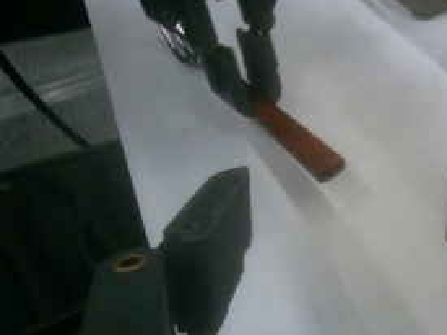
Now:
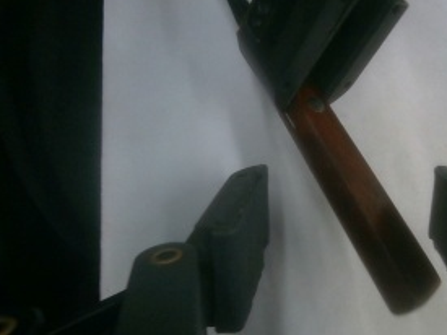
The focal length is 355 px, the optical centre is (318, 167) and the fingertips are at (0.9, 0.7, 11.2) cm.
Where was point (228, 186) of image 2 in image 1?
[203, 189]
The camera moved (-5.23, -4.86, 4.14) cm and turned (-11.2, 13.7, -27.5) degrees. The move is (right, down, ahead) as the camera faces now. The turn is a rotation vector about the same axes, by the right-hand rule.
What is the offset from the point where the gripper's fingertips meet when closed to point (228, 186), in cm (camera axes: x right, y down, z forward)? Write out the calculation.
Same point in image 1: (203, 189)
Lens distortion: small
Corrected for the turn = (203, 189) rotated by (11.2, -13.7, 27.5) degrees = (119, 34)
Disparity in y = 34 - 186 = -152 px
Pixels from centre = 34 - 167 = -133 px
Depth = (focal length × move down - pixels from centre × move ahead) / disparity = (355 × (-4.86) - (-133) × 4.14) / (-152) = (-1725.3 - (-550.62)) / (-152) = -1174.68 / (-152) = 7.7 cm
Right of the camera = (x - centre x) × depth / focal length = (228 - 318) × 7.7 / 355 = -2.0 cm
Down from the camera = (y - centre y) × depth / focal length = (186 - 167) × 7.7 / 355 = 0.4 cm
Offset = (right, down, depth) - fingertips = (-2.0, 0.4, 7.7) - (0.9, 0.7, 11.2) = (-2.9, -0.3, -3.5) cm
Between the fingers? maybe
